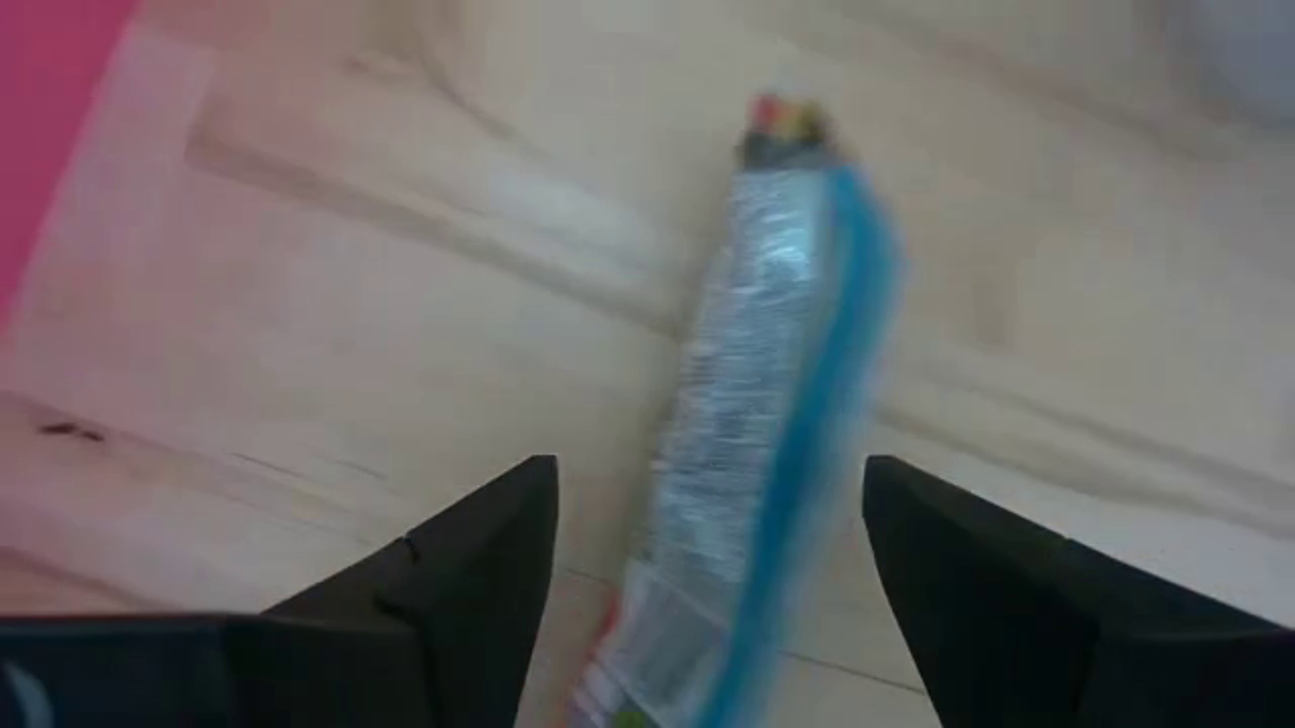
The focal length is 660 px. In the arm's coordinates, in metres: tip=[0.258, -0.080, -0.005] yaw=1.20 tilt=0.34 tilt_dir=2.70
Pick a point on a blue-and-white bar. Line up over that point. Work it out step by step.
Blue-and-white bar: at (759, 423)
Going straight down, the gripper lands at: (712, 479)
Gap right in the picture: about 0.007 m
Gap up in the picture: about 0.010 m
Picture right, in the arm's axes = (cos(yaw), sin(yaw)) = (cos(1.20), sin(1.20)) = (0.362, 0.932)
Picture up, in the arm's axes = (-sin(yaw), cos(yaw)) = (-0.932, 0.362)
Move = gap right * picture right + gap up * picture up = 0.007 * (0.362, 0.932) + 0.010 * (-0.932, 0.362) = (-0.007, 0.010) m
Target = tip + move = (0.258, -0.080) + (-0.007, 0.010) = (0.251, -0.070) m
Length of the move = sqrt((-0.007)^2 + 0.010^2) = 0.012 m
Already lined up (within 0.02 m)? 0.012 < 0.02, so yes
